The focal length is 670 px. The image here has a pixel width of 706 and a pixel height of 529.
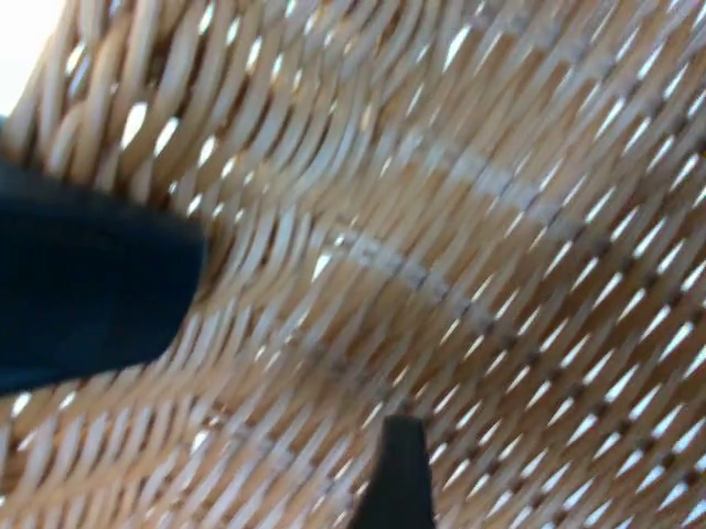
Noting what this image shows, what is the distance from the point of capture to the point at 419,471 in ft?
0.32

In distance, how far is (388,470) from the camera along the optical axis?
9.6cm

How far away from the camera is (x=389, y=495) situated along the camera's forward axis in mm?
90

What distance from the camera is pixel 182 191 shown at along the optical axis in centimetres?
10.1
